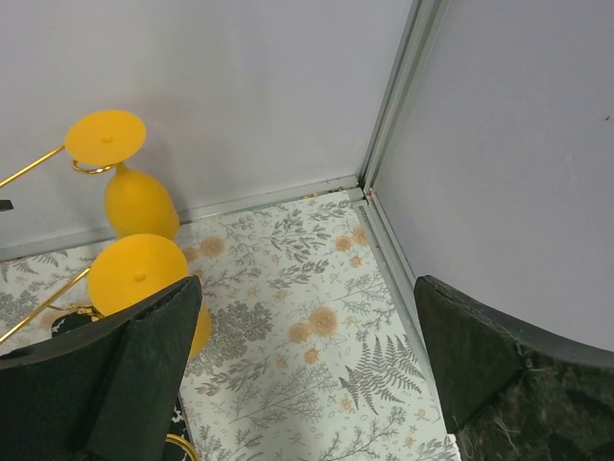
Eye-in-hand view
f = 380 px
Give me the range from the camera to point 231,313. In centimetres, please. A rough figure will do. 58cm or so.
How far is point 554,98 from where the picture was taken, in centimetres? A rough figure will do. Somewhere near 33cm.
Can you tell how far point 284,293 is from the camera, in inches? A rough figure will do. Point 284,293 sits about 24in away.
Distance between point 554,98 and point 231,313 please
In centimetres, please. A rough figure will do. Best guess: 48cm.
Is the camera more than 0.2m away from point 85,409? No
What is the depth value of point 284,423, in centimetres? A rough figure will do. Maybe 51cm.
